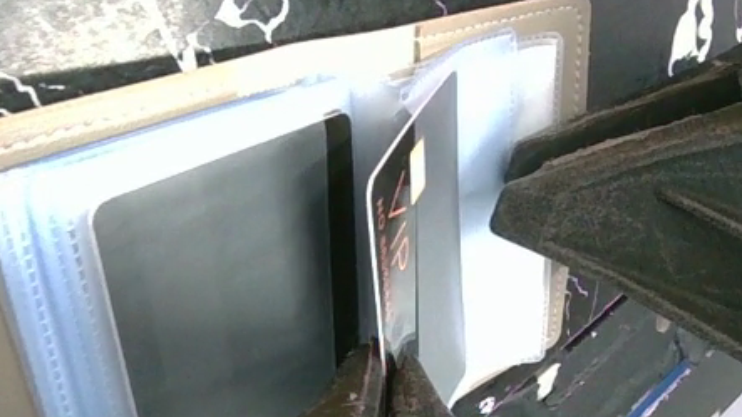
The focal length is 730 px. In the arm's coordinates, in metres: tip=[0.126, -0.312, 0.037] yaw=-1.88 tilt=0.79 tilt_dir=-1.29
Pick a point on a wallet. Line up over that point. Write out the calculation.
Wallet: pixel (149, 241)
Where the gripper would land: (331, 328)
Gap right in the picture ~ -0.038 m
Gap up in the picture ~ 0.032 m
Picture right, in the arm's axes = (cos(yaw), sin(yaw)) = (cos(-1.88), sin(-1.88)) = (-0.304, -0.953)
Picture up, in the arm's axes = (-sin(yaw), cos(yaw)) = (0.953, -0.304)
Move = gap right * picture right + gap up * picture up = -0.038 * (-0.304, -0.953) + 0.032 * (0.953, -0.304) = (0.042, 0.026) m
Target = tip + move = (0.126, -0.312) + (0.042, 0.026) = (0.168, -0.286) m
Distance to move = sqrt(0.042**2 + 0.026**2) = 0.049 m
Lined up before the move (within 0.02 m)? 0.049 >= 0.02, so no
